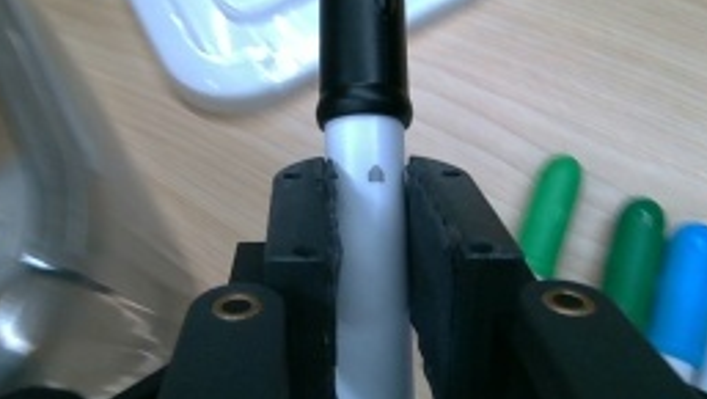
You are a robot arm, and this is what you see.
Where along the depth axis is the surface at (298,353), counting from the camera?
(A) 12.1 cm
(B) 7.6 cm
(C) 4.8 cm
B
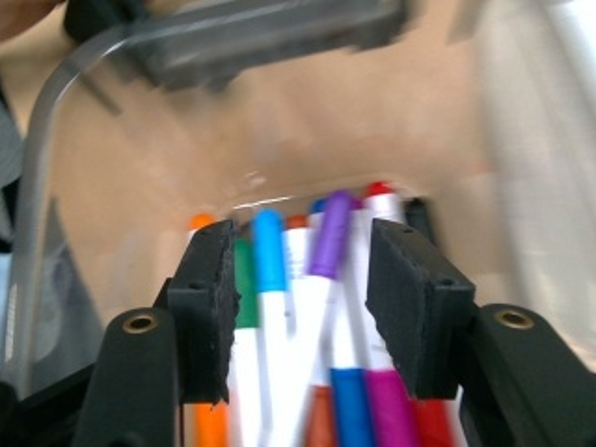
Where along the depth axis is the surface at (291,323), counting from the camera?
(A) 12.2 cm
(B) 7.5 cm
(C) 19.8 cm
C
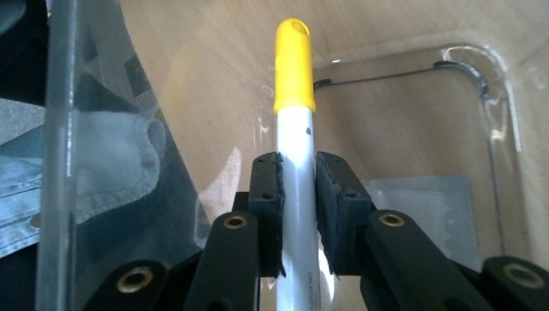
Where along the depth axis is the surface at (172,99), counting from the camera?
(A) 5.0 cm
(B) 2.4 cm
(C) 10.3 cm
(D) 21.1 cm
D
